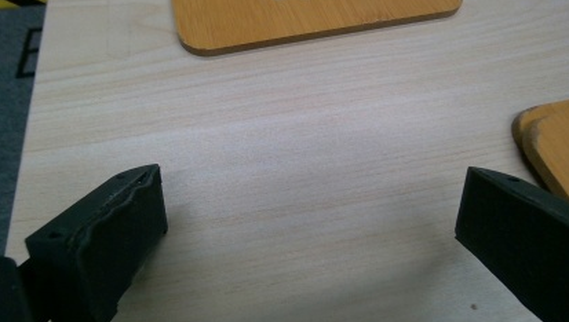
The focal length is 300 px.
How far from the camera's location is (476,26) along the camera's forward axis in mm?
154

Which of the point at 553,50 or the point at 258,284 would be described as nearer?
the point at 258,284

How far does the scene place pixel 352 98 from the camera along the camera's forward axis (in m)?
0.13

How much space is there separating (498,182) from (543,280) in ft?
0.07

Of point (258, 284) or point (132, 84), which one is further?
point (132, 84)

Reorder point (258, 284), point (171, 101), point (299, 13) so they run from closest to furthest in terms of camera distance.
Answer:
1. point (258, 284)
2. point (171, 101)
3. point (299, 13)

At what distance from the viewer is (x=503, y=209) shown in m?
0.07

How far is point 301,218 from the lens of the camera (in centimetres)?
10.5

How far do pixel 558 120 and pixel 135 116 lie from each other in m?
0.17

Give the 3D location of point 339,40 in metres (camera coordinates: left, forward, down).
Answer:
(-0.026, 0.143, -0.058)

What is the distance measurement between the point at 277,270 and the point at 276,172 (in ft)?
0.11

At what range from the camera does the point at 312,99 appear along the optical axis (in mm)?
127

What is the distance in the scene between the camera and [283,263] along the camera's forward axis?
9.8 centimetres

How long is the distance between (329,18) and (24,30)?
3.876ft

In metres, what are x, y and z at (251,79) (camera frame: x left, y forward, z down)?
(0.014, 0.130, -0.036)

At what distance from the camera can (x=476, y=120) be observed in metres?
0.13

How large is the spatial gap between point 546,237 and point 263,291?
0.07 m

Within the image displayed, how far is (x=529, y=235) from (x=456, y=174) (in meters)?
0.05

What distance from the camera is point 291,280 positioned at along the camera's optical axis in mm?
96

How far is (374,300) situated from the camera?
0.10 meters

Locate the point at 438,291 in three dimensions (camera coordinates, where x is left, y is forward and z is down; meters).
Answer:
(-0.050, 0.097, 0.043)

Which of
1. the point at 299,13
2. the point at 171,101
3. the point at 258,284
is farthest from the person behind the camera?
the point at 299,13

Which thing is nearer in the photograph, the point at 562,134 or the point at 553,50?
the point at 562,134
